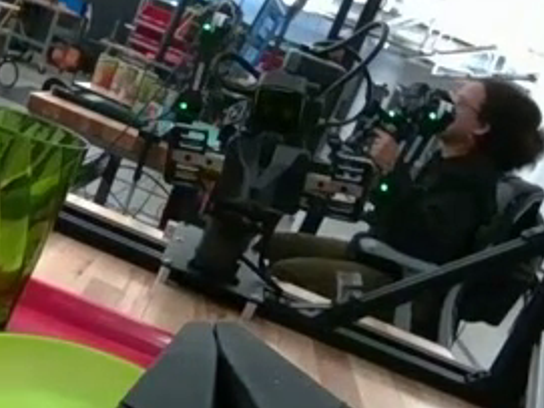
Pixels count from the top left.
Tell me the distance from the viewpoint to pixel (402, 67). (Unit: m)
5.669 meters.
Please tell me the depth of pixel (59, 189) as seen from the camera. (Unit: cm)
44.2 centimeters.
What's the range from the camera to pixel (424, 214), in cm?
227.8 centimeters.
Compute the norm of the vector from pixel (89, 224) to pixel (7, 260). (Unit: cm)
33.8 centimeters.
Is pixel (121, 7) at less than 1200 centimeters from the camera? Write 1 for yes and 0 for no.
1
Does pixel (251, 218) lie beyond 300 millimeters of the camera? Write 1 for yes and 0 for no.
1
